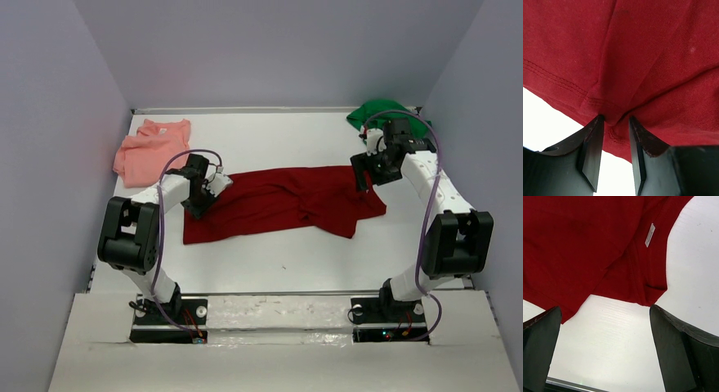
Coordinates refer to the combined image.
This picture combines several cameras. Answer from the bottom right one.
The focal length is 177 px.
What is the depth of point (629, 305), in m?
0.284
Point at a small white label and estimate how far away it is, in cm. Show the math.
Location: (649, 234)
Edge pixels: (646, 245), (654, 224)
Apparent size = sqrt((654 - 646)**2 + (245 - 224)**2) = 22 px
Actual size ~ 2.8 cm
Distance = focal length * actual size / apparent size = 177 * 2.8 / 22 = 22.5 cm
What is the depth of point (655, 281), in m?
0.261
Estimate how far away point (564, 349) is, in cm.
33.1
